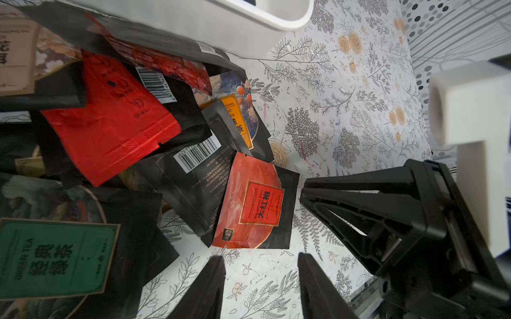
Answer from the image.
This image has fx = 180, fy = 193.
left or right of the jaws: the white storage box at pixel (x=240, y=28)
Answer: Left.
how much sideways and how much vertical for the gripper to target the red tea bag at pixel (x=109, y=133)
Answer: Left by 3.3 inches, up by 2.2 inches.
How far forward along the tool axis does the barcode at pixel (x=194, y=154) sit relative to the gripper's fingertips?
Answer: 2.6 inches.
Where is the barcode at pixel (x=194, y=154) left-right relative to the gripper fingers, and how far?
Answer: Left by 2.0 inches.
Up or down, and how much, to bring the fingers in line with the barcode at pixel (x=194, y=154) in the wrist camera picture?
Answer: Up by 1.1 inches.
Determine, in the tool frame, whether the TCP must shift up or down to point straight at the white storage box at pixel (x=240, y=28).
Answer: Up.
